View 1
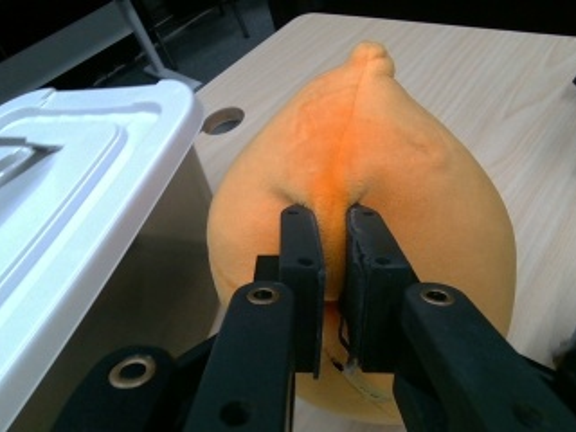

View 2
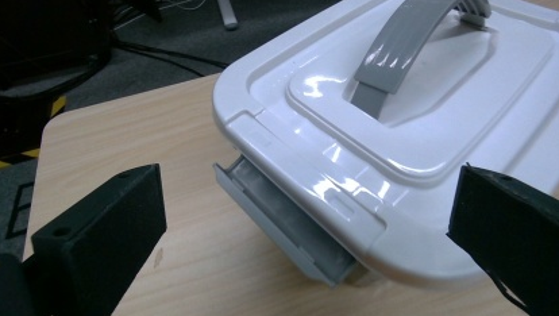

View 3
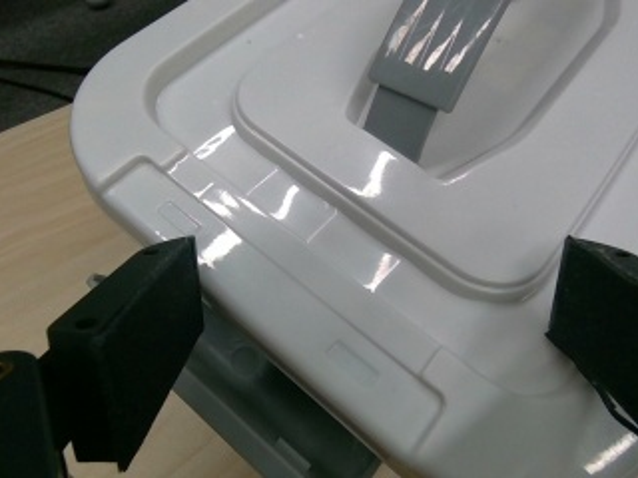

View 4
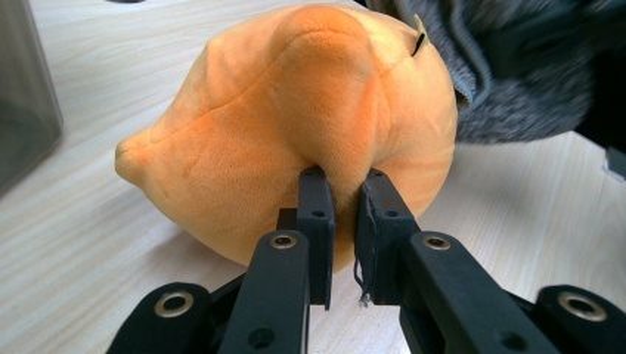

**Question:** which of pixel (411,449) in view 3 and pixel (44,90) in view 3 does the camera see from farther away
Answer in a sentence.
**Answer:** Pixel (44,90) in view 3 is farther.

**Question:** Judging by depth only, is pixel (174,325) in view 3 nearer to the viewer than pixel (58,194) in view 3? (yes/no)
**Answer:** yes

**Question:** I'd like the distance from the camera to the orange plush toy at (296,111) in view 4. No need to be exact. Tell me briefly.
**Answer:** 4in, roughly.

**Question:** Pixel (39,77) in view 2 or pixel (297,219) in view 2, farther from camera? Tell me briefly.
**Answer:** pixel (39,77) in view 2

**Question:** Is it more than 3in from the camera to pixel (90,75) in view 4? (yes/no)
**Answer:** yes

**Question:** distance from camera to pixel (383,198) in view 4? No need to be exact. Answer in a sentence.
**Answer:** I'd estimate 3in.

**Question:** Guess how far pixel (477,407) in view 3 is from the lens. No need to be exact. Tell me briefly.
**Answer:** 3in.

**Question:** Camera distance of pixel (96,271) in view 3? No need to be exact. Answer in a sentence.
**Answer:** Its depth is about 10in.

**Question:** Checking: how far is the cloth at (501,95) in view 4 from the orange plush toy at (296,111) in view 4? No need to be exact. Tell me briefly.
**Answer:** Just about 5in.

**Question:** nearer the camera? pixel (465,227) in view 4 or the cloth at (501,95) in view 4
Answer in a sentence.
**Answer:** Pretty sure it's the cloth at (501,95) in view 4.

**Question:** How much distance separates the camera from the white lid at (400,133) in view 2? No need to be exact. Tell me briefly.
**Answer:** Roughly 6in.

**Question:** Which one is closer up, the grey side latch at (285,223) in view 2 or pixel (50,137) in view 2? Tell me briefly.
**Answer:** the grey side latch at (285,223) in view 2

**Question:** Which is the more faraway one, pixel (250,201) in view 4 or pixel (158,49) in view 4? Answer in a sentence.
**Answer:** It's pixel (158,49) in view 4.

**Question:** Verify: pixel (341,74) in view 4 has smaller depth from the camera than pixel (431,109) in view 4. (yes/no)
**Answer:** yes

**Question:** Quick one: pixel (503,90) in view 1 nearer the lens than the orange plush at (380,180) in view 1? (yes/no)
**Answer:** no

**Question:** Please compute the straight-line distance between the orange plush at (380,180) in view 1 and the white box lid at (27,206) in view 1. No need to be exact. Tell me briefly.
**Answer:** roughly 7in

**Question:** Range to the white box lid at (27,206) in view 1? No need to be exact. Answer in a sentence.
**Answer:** I'd estimate 7in.

